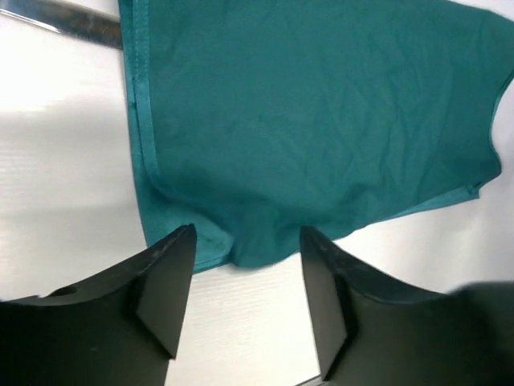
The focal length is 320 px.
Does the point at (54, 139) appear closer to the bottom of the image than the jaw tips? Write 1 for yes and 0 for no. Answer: 0.
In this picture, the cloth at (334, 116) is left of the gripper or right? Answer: Right.
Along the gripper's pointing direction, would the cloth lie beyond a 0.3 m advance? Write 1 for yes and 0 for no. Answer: 0
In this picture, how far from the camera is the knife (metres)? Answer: 0.168 m.
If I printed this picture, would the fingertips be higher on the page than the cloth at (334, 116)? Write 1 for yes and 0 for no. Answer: 0.
